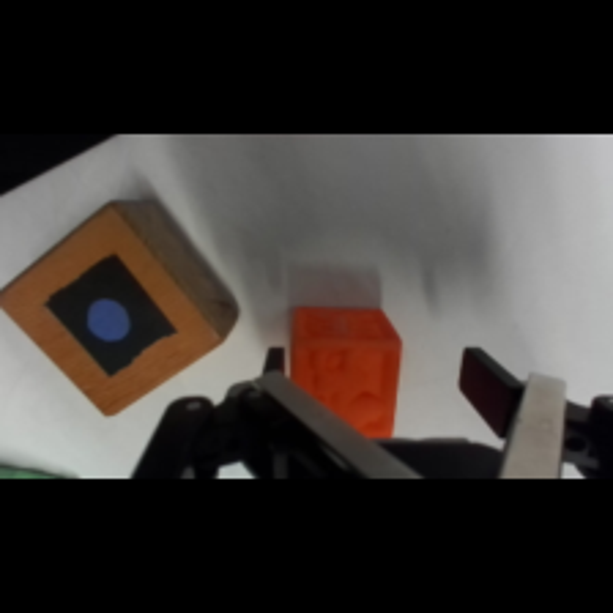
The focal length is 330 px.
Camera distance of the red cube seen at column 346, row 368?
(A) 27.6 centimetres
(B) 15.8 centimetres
(B) 15.8 centimetres
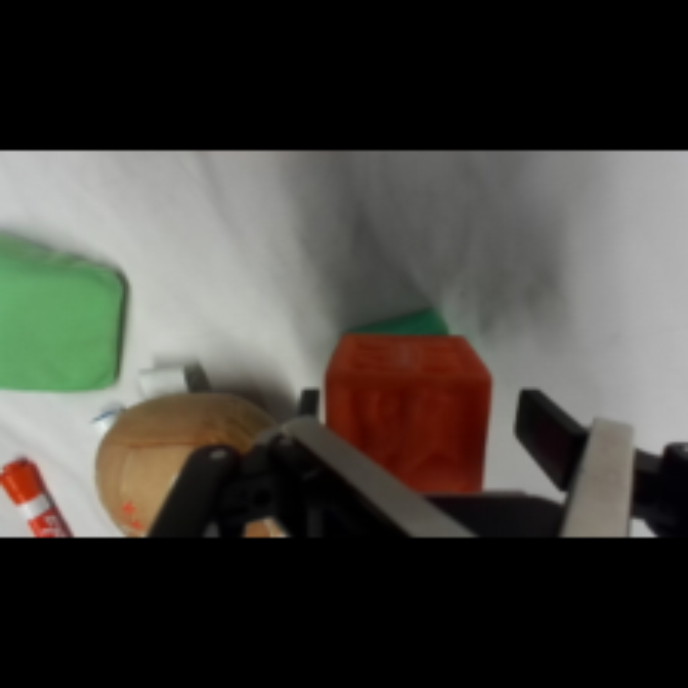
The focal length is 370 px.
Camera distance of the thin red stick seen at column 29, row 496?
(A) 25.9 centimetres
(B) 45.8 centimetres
(A) 25.9 centimetres
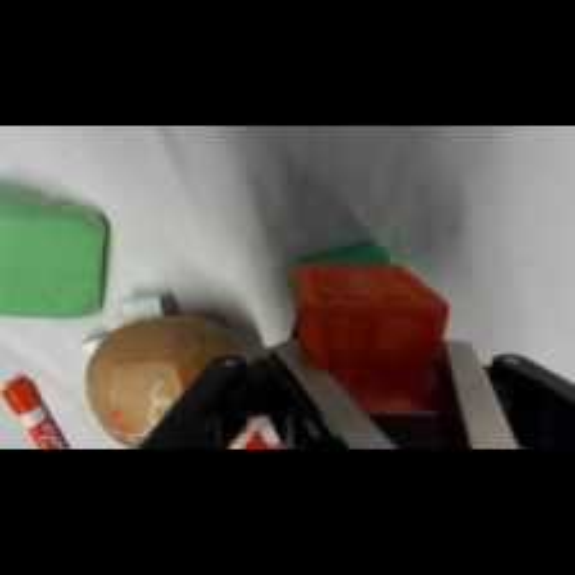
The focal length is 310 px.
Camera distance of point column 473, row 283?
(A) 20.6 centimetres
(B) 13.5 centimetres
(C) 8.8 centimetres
(A) 20.6 centimetres
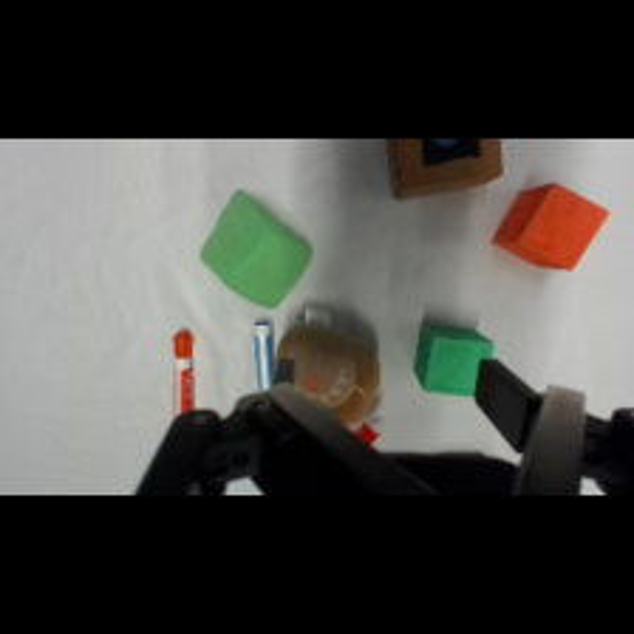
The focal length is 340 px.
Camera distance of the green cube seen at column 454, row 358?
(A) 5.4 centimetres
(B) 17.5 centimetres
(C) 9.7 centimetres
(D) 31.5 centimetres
(D) 31.5 centimetres
